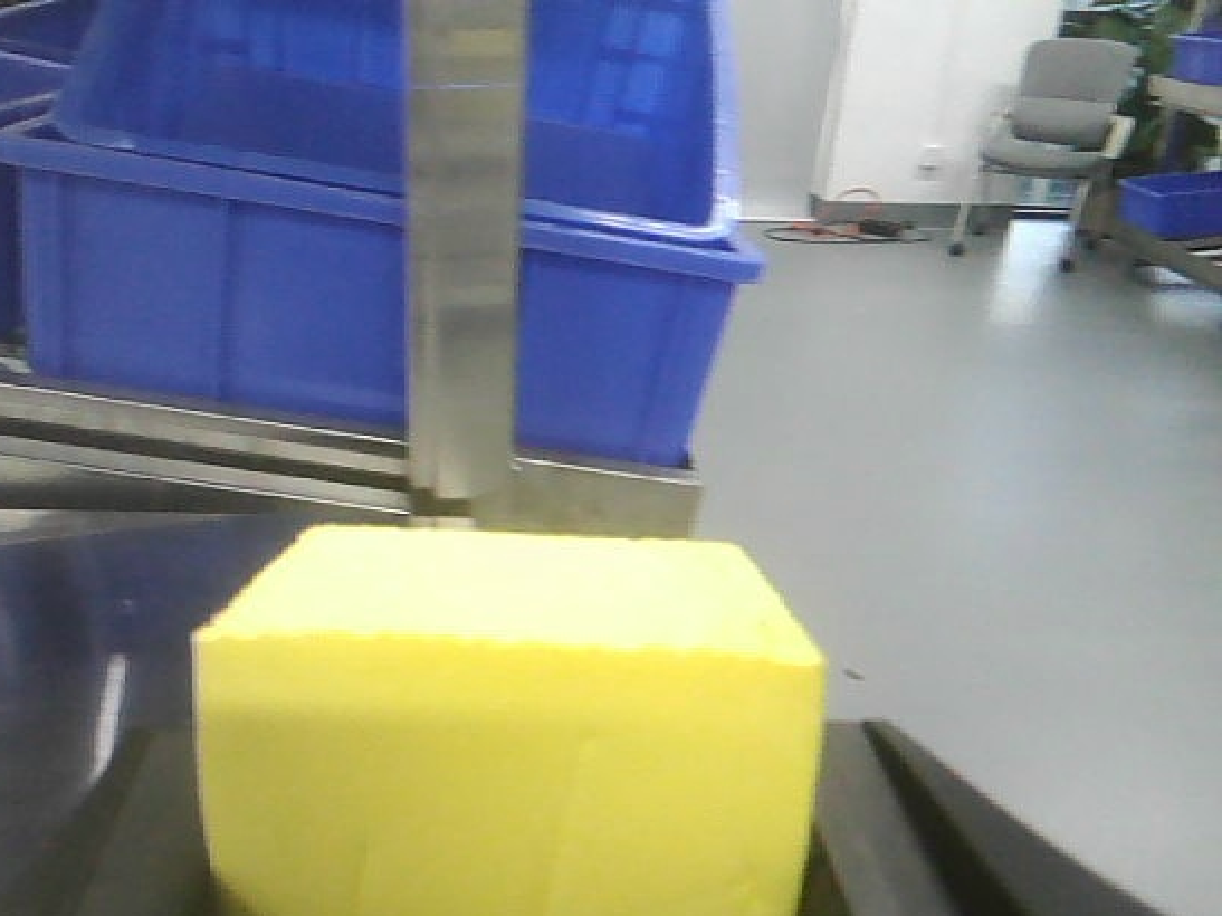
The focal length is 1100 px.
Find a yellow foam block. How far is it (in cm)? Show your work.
Pixel: (508, 803)
Opposite edges: (199, 799), (812, 799)
Apparent span = 812 - 199 = 613 px
Actual span ≈ 4.8 cm
Depth = focal length * actual span / apparent span = 1100 * 4.8 / 613 = 8.6 cm
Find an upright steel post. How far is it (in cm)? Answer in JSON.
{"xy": [465, 246], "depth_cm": 62.2}
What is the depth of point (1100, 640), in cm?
196.5
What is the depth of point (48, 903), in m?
0.084
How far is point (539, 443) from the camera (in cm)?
75.5
